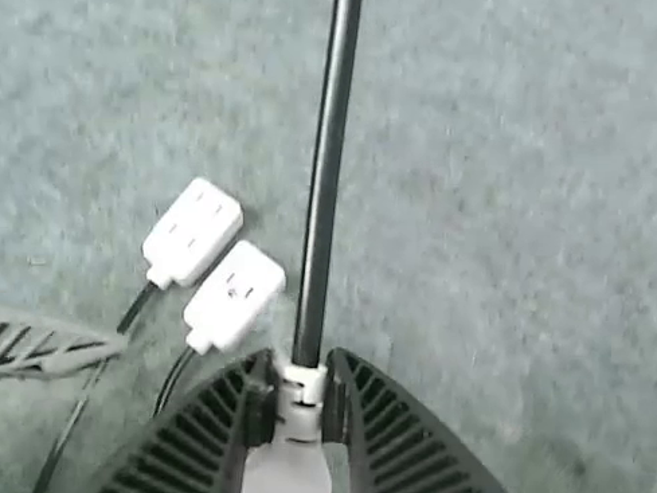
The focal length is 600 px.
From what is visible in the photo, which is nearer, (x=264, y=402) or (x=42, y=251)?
(x=264, y=402)

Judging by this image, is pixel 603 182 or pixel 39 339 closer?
pixel 39 339

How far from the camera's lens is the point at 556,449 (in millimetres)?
298

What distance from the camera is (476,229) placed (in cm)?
32.9

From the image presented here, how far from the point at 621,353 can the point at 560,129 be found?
0.418ft

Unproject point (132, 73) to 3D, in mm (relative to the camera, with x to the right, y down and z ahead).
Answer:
(-111, -98, 352)

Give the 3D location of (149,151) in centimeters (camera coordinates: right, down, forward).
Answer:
(-9.9, -5.3, 34.1)

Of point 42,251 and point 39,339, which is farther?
point 42,251

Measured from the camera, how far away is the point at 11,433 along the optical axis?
0.968 ft

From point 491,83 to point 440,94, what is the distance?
0.030 meters

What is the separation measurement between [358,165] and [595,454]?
0.194 meters

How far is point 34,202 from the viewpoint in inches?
13.09

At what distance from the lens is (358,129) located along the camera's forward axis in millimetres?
343

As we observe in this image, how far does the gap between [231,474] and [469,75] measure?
302 mm

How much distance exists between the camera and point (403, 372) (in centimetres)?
30.9

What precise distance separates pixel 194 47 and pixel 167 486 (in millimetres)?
309

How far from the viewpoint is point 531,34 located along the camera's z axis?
357 mm

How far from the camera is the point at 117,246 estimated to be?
0.326 metres

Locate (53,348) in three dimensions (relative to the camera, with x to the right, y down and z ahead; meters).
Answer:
(-0.055, 0.021, 0.124)

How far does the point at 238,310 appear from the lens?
300 mm

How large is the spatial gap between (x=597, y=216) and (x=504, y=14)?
0.432 feet
